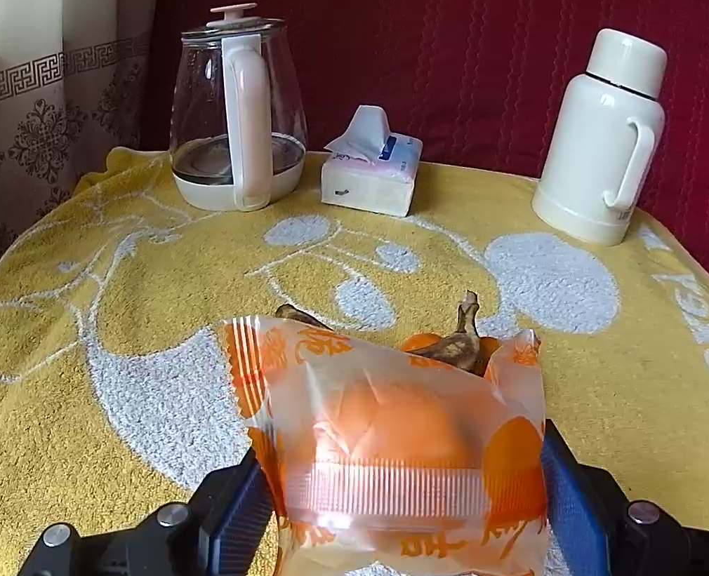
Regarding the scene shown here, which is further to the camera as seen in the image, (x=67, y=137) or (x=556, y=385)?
(x=67, y=137)

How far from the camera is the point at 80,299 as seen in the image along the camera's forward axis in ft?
0.956

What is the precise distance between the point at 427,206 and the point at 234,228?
0.674ft

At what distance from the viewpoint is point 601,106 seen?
368 mm

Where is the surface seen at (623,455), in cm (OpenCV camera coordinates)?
(16.4, 10.3, 21.4)

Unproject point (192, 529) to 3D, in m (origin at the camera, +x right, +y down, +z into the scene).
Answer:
(-0.033, 0.046, 0.071)

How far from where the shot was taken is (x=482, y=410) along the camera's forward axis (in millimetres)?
91

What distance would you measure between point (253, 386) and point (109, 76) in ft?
2.955

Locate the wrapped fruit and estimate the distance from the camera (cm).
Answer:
(399, 456), 8.4 cm

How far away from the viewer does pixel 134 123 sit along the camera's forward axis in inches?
34.79

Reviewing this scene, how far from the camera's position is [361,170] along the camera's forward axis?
0.418 m

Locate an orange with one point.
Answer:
(423, 342)

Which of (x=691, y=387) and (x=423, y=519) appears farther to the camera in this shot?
(x=691, y=387)

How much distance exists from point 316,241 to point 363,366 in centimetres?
29.0

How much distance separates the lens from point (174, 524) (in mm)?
70

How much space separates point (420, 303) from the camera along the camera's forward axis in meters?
0.321

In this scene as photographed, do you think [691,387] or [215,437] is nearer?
[215,437]

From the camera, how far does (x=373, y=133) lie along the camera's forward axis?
469 millimetres

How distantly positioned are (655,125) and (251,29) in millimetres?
419

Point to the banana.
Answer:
[460, 344]
